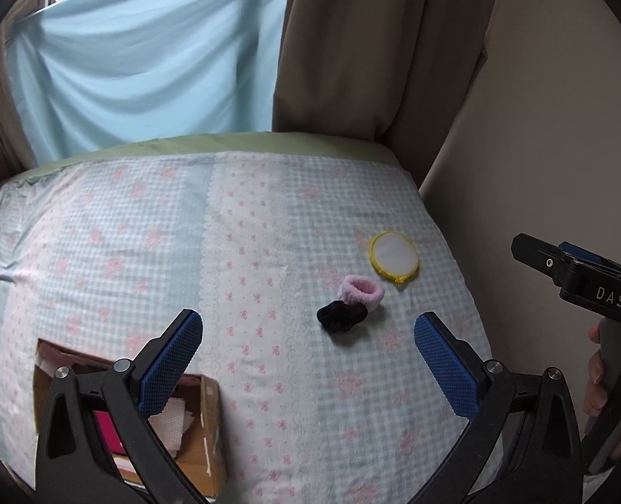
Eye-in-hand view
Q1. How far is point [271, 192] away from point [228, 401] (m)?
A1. ~0.431 m

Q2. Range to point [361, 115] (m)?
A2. Maybe 0.669 m.

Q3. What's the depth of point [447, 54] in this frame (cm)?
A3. It's about 47.4 cm away.

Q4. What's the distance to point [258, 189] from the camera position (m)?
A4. About 0.551 m from the camera.

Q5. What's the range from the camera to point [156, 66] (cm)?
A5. About 57.4 cm from the camera.

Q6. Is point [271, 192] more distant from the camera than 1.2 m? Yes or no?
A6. No.

